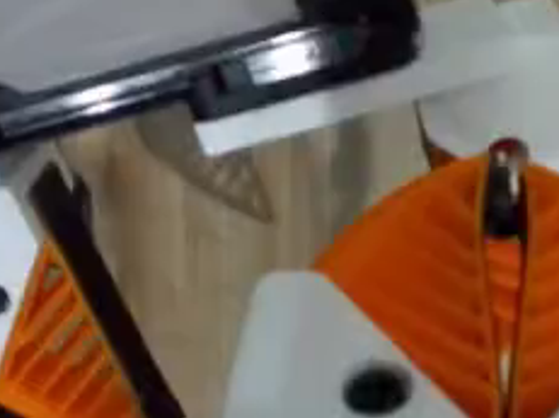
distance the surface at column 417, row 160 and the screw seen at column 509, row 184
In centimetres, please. 21.9
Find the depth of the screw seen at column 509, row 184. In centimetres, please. 18.3
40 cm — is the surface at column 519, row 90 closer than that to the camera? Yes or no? yes
